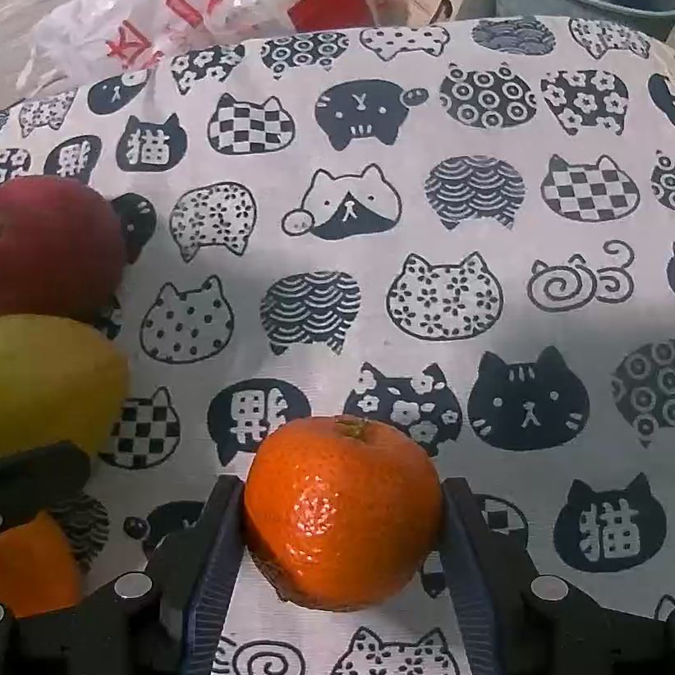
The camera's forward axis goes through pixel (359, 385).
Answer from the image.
Where in 3D space is the red apple, relative to the camera? Use the camera axes x right, y down, z forward and give the answer in metres. (-0.110, -0.044, 0.160)
